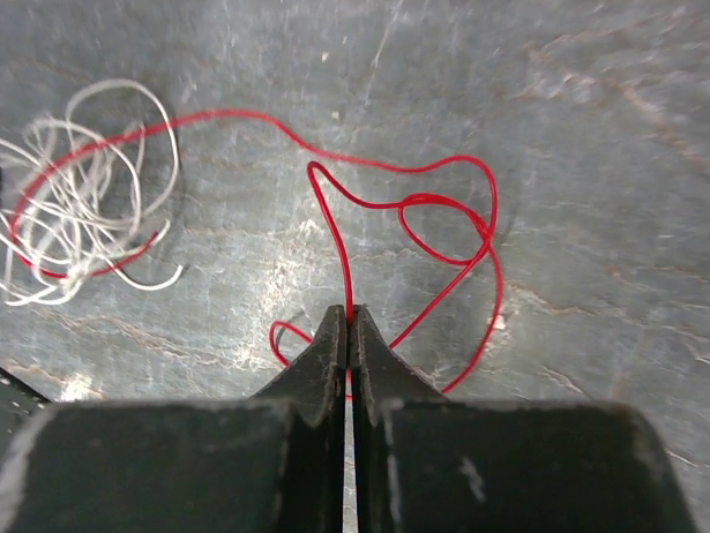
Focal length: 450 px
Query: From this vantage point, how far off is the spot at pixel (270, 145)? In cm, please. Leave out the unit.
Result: 20.4
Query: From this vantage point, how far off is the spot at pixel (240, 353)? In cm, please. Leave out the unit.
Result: 21.3
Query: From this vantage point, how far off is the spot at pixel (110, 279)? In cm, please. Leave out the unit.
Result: 22.6
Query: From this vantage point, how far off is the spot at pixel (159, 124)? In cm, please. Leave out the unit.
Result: 21.5
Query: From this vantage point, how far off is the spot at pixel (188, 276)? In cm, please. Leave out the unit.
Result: 21.6
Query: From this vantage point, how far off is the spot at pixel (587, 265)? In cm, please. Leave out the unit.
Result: 17.9
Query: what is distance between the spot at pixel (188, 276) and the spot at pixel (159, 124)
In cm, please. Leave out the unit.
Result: 7.4
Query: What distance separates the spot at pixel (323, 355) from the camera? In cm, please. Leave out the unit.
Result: 10.2
